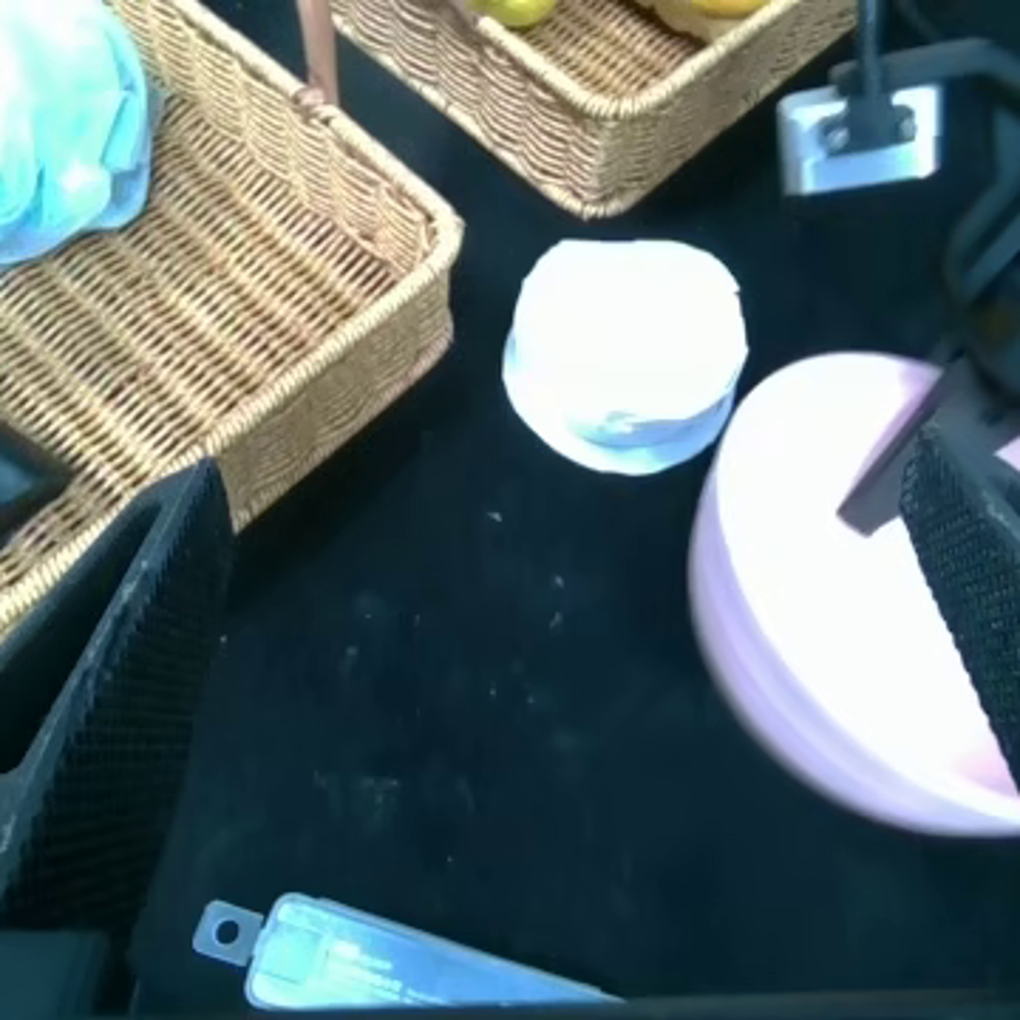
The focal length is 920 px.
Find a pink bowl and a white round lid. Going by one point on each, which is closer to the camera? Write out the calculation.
Pink bowl: pixel (882, 624), depth: about 31.3 cm
White round lid: pixel (627, 347), depth: about 37.0 cm
Comparison: 31.3 < 37.0
Closer to the camera: pink bowl
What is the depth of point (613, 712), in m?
0.342
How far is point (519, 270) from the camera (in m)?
0.423
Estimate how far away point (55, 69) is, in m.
0.318
